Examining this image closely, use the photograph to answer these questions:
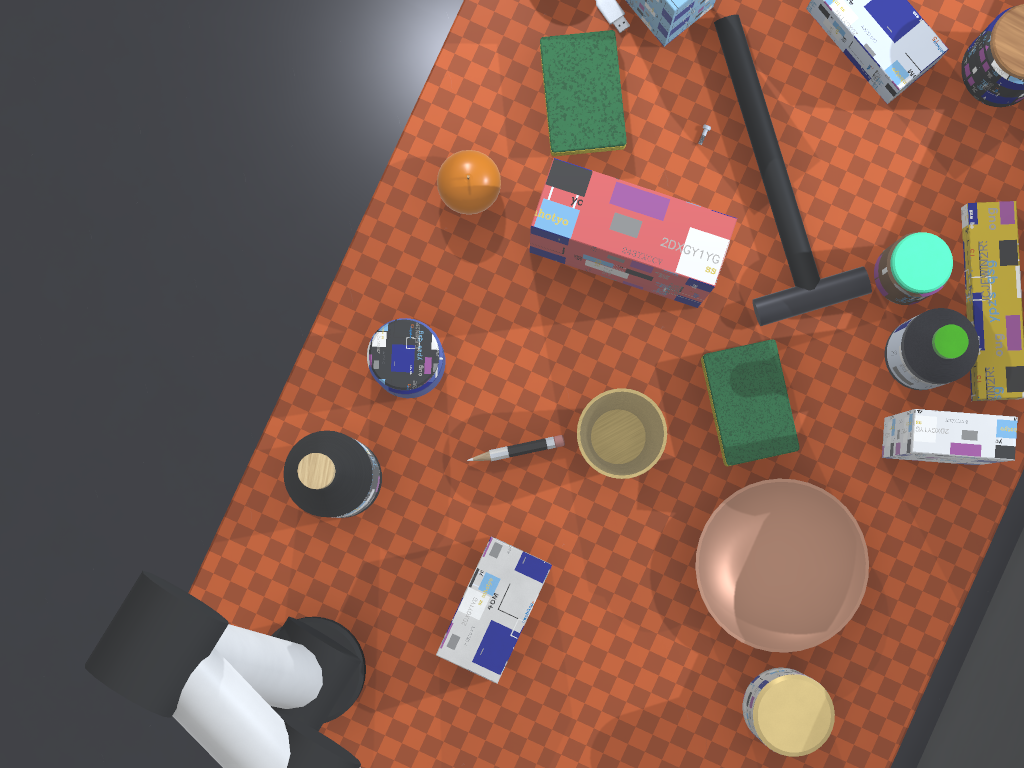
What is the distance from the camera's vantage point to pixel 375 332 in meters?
2.224

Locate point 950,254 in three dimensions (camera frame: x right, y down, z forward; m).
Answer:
(0.400, -0.118, 2.203)

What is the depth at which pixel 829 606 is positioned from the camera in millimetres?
2278

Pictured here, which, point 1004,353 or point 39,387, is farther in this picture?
point 39,387

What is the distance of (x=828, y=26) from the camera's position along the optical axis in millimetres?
2298

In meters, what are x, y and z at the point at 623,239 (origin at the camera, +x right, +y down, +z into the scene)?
(0.097, -0.126, 2.105)

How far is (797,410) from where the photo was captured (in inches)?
90.59

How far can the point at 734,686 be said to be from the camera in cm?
228.6

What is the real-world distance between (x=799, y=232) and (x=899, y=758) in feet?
3.662

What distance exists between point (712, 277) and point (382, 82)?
1.216 metres

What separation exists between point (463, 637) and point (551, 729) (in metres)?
0.147

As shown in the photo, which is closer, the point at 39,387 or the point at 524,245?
the point at 524,245

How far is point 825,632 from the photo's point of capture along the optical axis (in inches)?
89.09

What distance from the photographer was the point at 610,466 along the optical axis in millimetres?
2266

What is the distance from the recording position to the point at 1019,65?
2172mm

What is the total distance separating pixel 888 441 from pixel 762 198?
263 millimetres

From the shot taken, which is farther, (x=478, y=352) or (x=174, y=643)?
(x=478, y=352)
